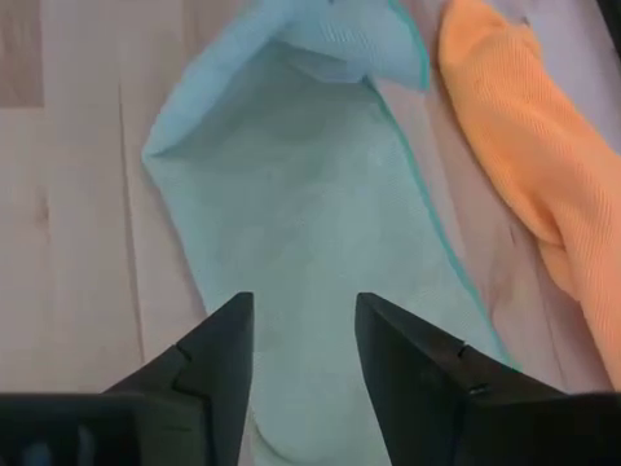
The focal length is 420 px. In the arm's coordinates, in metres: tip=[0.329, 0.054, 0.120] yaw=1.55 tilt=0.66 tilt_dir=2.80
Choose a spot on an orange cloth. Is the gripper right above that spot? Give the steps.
Orange cloth: pixel (602, 220)
Spot straight below the gripper: (225, 328)
Error right in the picture ≈ 0.240 m
Error up in the picture ≈ 0.071 m
Picture right, in the arm's axes = (cos(yaw), sin(yaw)) = (cos(1.55), sin(1.55)) = (0.021, 1.000)
Picture up, in the arm's axes = (-sin(yaw), cos(yaw)) = (-1.000, 0.021)
Move = error right × picture right + error up × picture up = 0.240 × (0.021, 1.000) + 0.071 × (-1.000, 0.021) = (-0.066, 0.241) m
Target = tip + move = (0.329, 0.054) + (-0.066, 0.241) = (0.263, 0.295) m
Length of the move = √((-0.066)² + 0.241²) = 0.250 m
Lined up (within 0.02 m)? 0.250 ≥ 0.02, so no
